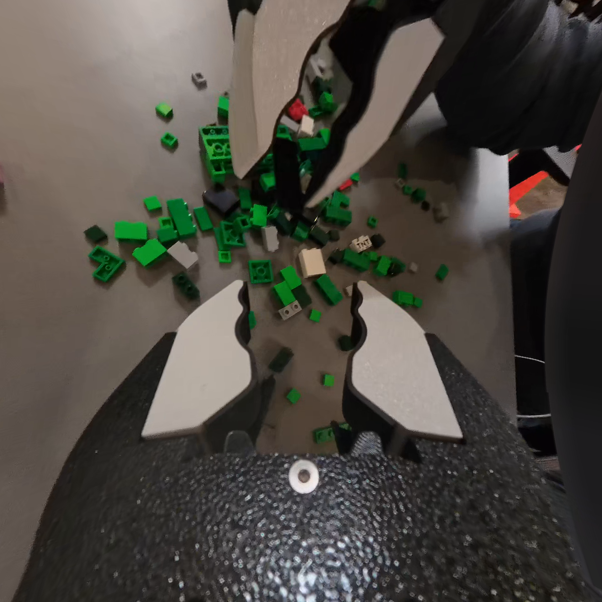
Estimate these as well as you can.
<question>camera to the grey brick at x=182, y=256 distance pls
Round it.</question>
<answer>16 cm</answer>
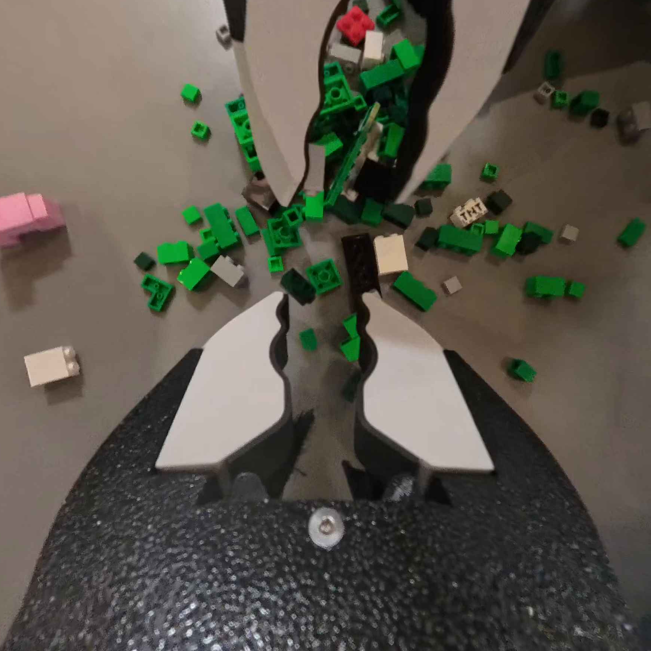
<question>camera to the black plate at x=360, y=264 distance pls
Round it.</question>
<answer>17 cm</answer>
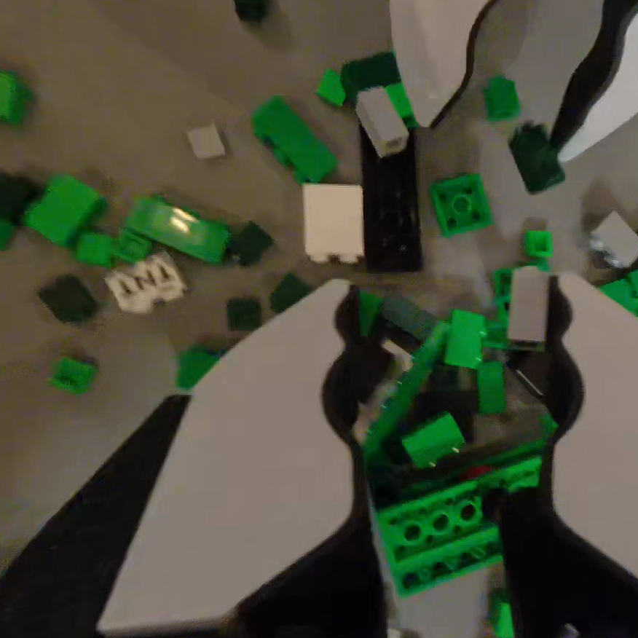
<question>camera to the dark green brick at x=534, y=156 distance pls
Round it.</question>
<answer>15 cm</answer>
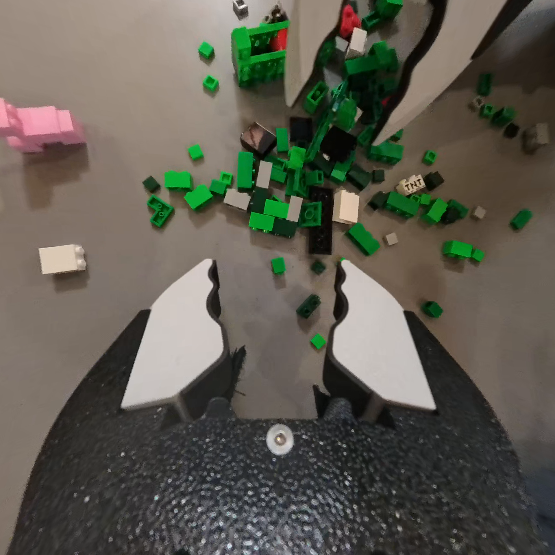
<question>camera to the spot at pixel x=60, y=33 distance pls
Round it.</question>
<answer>15 cm</answer>
